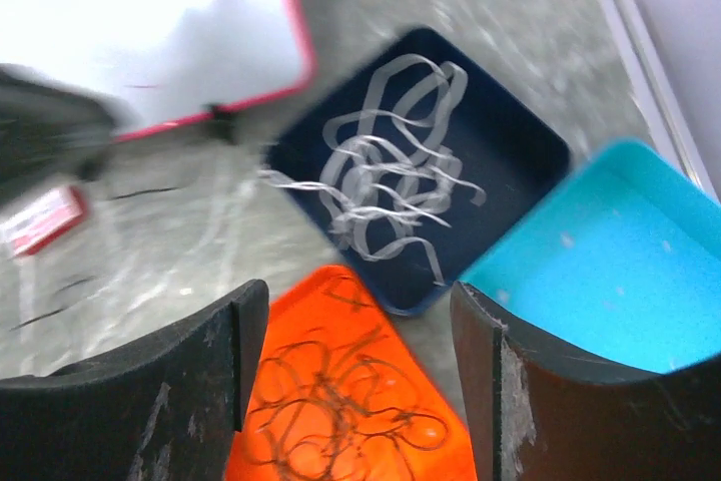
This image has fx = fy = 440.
Question: Looking from the gripper camera, is the dark blue plastic tray at <513, 154> or the whiteboard at <171, 55> the one closer to the fingertips? Format: JSON
Answer: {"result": "dark blue plastic tray"}

Question: Up or down in the image: which way must the dark blue plastic tray at <513, 154> move to reach the teal tray at <631, 268>? Format: JSON
Answer: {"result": "down"}

Question: Going by the image alone, is the teal tray at <631, 268> on the right or the left of the dark blue plastic tray at <513, 154>? Format: JSON
Answer: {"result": "right"}

Question: Can you tell me whether moving the gripper 200 mm forward would leave its fingertips short of the teal tray at <631, 268>? Format: JSON
Answer: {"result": false}

